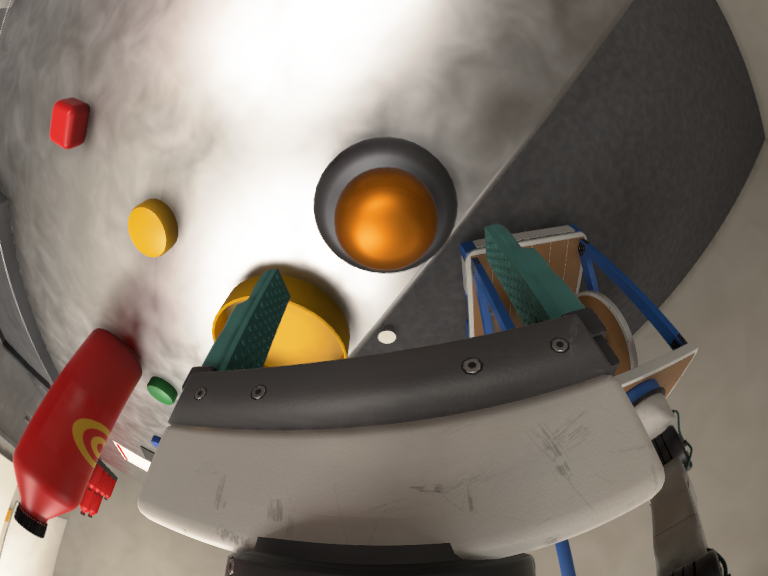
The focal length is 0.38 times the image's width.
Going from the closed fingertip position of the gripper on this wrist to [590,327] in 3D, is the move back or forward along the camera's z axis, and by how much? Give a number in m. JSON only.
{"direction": "back", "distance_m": 0.082}

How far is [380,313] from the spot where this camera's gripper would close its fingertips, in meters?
0.15

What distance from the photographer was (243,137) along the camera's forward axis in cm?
19.9

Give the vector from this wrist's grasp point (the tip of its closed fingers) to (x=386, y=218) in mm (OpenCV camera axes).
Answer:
(3, -31, 30)

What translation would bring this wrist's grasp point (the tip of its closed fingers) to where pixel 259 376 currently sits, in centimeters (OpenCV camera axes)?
(-3.1, 3.6, -8.3)

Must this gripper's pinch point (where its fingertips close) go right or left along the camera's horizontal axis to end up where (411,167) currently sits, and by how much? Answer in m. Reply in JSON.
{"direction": "right", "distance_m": 0.021}

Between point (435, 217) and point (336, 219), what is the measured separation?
6.8 cm

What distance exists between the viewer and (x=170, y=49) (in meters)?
0.14

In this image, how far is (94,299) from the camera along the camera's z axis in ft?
0.96

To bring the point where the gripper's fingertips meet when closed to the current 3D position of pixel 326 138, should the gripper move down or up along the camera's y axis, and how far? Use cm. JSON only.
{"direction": "up", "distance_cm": 10.3}

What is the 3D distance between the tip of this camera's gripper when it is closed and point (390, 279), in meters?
0.13

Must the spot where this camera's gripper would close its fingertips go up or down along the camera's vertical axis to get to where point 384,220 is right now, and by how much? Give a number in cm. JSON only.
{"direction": "up", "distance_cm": 3.0}

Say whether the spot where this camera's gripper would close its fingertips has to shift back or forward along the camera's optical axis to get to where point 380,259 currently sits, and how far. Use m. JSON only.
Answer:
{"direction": "forward", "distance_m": 0.047}

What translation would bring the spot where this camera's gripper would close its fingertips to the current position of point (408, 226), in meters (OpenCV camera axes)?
(0.017, -0.026, 0.033)

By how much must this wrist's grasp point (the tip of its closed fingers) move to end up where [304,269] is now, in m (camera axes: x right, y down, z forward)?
(-0.074, -0.004, 0.119)

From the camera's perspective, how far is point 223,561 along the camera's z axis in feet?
5.95

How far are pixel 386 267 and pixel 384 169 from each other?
0.226ft

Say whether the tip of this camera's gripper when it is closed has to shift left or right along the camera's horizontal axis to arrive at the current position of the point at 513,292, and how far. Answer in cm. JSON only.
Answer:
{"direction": "right", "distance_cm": 5.4}

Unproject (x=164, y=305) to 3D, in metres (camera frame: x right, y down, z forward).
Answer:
(-0.277, 0.022, 0.297)

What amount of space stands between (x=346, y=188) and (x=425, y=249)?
69mm
